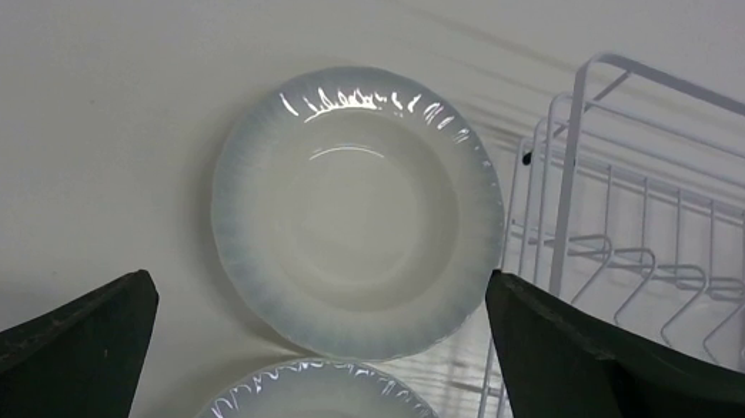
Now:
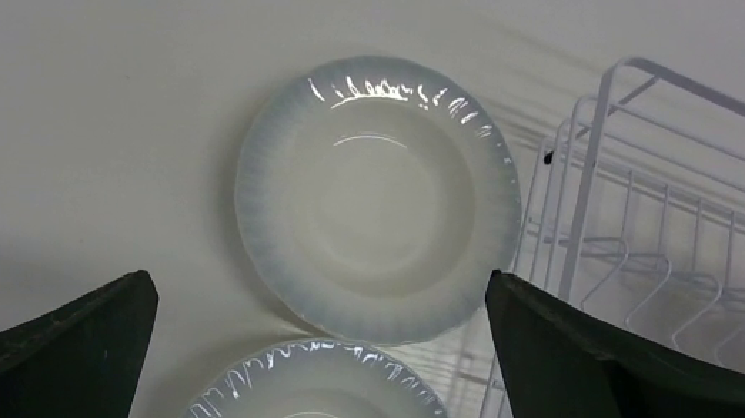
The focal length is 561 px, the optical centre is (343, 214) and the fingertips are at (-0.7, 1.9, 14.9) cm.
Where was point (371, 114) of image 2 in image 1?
[346, 126]
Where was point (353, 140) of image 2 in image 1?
[329, 153]
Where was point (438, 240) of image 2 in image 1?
[423, 248]
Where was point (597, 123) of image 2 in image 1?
[574, 121]
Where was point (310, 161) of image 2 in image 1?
[287, 177]
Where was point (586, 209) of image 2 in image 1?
[569, 208]
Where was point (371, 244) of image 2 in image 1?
[355, 258]
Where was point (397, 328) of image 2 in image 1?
[387, 342]
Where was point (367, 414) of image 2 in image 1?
out of view
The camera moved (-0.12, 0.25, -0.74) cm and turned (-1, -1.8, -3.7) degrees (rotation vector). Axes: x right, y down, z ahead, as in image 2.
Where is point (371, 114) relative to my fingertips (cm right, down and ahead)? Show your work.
Same point in image 1: (346, 126)
Lens distortion: small
Without the rotation = (346, 126) rotated by (1, 1.8, 3.7) degrees = (370, 117)
Disparity in y = 117 - 114 = 3 px, too small to triangulate
Depth by eye ≈ 37.0 cm
Right of the camera = (x - centre x) * depth / focal length = (371 - 343) * 37.0 / 561 = 1.8 cm
Down from the camera = (y - centre y) * depth / focal length = (114 - 214) * 37.0 / 561 = -6.6 cm
Offset = (right, down, depth) - fingertips = (1.8, -6.6, 37.0) - (-0.7, 1.9, 14.9) = (2.5, -8.5, 22.1) cm
Would the fingertips close on that exact spot? no
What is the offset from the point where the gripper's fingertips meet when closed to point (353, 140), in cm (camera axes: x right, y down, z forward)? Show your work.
Same point in image 1: (329, 153)
Lens distortion: small
Without the rotation = (329, 153) rotated by (1, 1.8, 3.7) degrees = (351, 143)
Disparity in y = 143 - 140 = 3 px, too small to triangulate
Depth by eye ≈ 37.0 cm
Right of the camera = (x - centre x) * depth / focal length = (353 - 343) * 37.0 / 561 = 0.7 cm
Down from the camera = (y - centre y) * depth / focal length = (140 - 214) * 37.0 / 561 = -4.9 cm
Offset = (right, down, depth) - fingertips = (0.7, -4.9, 37.0) - (-0.7, 1.9, 14.9) = (1.4, -6.8, 22.1) cm
Would the fingertips close on that exact spot? no
